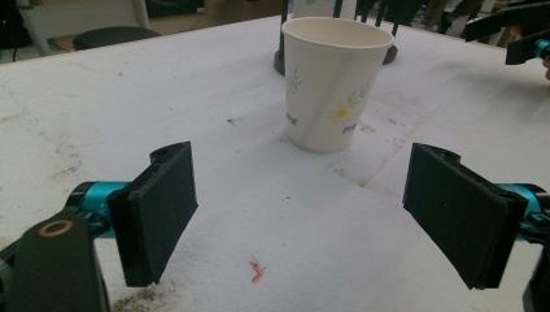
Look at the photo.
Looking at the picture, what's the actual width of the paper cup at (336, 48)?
Measured across, the paper cup at (336, 48) comes to 0.058 meters.

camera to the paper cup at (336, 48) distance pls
The scene depth at the paper cup at (336, 48) is 0.160 meters.

